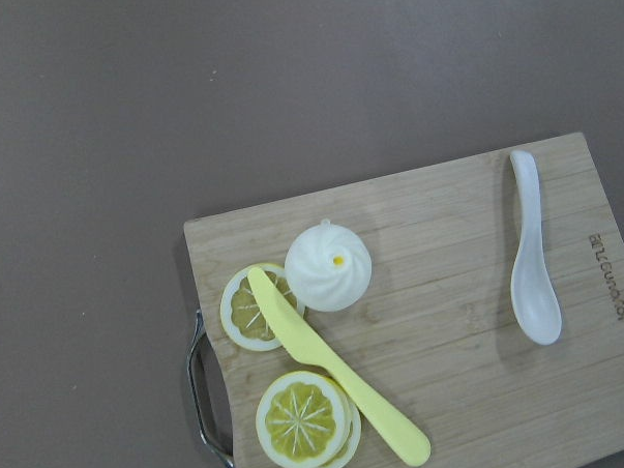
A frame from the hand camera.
What's the camera depth reading for the point at [378, 114]?
Options: 181.2 cm | 387.9 cm | 84.7 cm | 39.6 cm
39.6 cm
Work out how far the point at [617, 51] is from the camera's viewpoint.
Options: 43.5 cm | 19.9 cm | 29.4 cm
43.5 cm
Can you tell how far the point at [615, 390] is from the camera?
Options: 4.2 cm | 8.5 cm | 35.4 cm | 17.4 cm
35.4 cm
At what distance from the camera does the point at [118, 206] appear?
Options: 35.5 cm | 63.3 cm
35.5 cm
Calculate the distance from the point at [615, 390] to the point at [216, 393].
Options: 14.7 cm | 58.3 cm | 29.3 cm
29.3 cm
